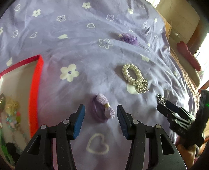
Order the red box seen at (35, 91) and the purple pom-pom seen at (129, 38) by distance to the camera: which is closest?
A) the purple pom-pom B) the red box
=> B) the red box
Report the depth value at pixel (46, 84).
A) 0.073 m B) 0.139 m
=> B) 0.139 m
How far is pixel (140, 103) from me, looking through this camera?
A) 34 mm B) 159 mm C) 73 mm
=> B) 159 mm
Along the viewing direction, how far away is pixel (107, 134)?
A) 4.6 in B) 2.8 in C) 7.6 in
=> A) 4.6 in
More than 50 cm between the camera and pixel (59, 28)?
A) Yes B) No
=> B) No
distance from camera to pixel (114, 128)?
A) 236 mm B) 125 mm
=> B) 125 mm
